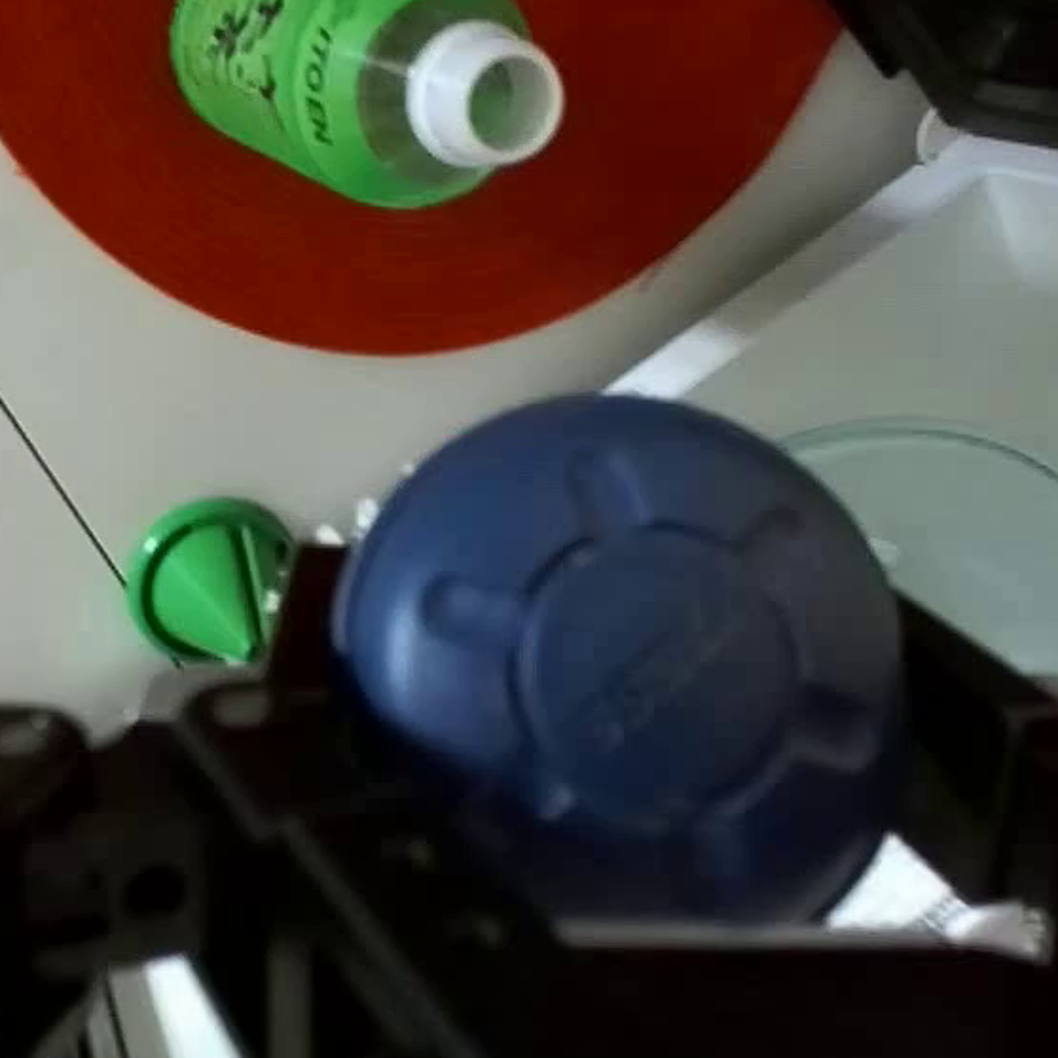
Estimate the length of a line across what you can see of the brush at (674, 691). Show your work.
Physical size ≈ 5.6 cm
Edge pixels: (458, 434), (844, 893)
Size in pixels = sqrt((844 - 458)^2 + (893 - 434)^2) = 600 px
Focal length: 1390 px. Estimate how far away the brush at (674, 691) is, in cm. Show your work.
Distance from the camera = focal length * physical size / size in pixels = 1390 * 5.6 / 600 = 13.0 cm
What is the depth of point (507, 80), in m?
0.300
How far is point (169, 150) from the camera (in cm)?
48.3
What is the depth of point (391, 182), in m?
0.340
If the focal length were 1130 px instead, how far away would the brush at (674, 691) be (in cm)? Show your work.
Distance from the camera = focal length * physical size / size in pixels = 1130 * 5.6 / 600 = 10.5 cm
